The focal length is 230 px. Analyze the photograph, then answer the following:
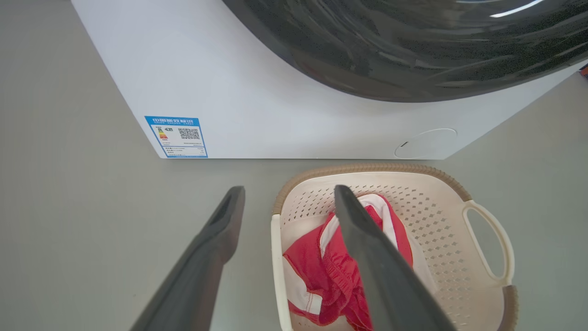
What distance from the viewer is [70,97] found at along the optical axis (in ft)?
1.531

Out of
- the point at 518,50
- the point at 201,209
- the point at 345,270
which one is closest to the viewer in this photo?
the point at 518,50

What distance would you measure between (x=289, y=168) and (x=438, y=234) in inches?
11.23

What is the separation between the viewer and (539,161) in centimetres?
60.5

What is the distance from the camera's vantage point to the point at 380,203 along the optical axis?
0.372 meters

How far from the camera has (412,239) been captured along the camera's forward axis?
0.396 metres

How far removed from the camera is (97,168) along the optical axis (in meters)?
0.407

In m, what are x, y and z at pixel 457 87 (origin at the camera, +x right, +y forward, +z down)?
(0.181, 0.240, -0.080)

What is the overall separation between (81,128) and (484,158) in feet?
3.056

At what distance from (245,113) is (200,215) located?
20.9 centimetres

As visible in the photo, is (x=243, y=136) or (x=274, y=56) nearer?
(x=274, y=56)

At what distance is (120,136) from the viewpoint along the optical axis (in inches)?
17.48

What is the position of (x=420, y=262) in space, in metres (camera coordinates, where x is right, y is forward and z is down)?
(0.217, 0.376, 0.174)

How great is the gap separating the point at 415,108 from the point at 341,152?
14.8 cm

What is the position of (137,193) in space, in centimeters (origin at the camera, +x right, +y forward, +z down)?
(-27.6, 39.8, 5.9)

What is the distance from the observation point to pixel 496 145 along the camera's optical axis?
60.0cm

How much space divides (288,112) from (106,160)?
1.199 ft

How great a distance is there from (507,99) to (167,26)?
44.1cm

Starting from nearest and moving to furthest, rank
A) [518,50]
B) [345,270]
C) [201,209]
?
[518,50], [345,270], [201,209]

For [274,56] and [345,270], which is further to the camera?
[345,270]

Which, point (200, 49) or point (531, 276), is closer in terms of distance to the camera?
point (200, 49)

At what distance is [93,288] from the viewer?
0.322 metres

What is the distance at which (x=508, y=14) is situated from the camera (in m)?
0.193
